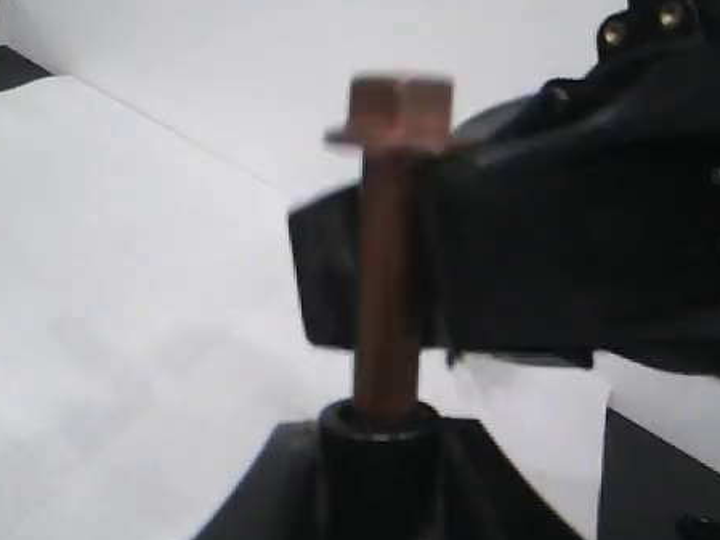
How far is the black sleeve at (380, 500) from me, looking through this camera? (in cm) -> about 10.5 cm
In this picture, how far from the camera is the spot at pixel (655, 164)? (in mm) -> about 121 mm
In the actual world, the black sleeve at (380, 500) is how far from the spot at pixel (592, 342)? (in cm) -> about 4.4 cm
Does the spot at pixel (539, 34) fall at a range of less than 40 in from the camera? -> yes
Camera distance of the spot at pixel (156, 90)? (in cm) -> about 66.1 cm
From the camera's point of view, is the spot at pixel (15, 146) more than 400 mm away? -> yes
